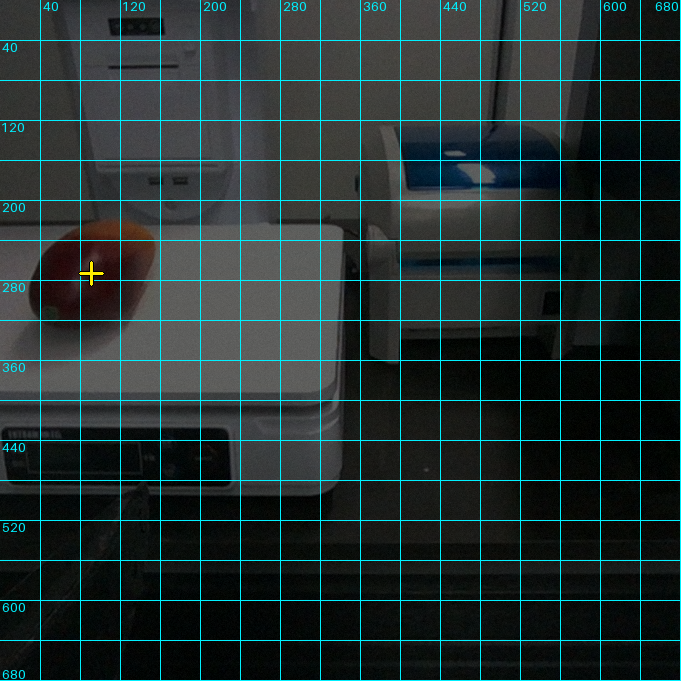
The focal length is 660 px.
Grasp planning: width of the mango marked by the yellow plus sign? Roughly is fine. 7 cm
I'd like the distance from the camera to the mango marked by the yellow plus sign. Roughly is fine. 39 cm
